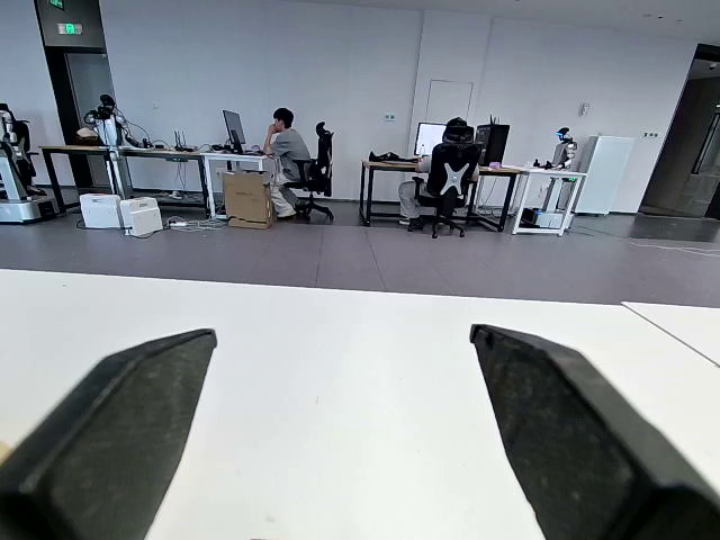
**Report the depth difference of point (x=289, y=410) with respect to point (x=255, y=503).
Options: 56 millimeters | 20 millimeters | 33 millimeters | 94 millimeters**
56 millimeters

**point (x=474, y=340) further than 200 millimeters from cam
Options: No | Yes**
No

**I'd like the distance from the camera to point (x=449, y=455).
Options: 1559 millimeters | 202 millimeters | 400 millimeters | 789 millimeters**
202 millimeters

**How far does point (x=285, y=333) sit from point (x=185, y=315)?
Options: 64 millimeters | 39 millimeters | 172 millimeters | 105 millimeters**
105 millimeters

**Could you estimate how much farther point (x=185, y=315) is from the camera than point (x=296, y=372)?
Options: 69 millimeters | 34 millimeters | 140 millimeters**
69 millimeters

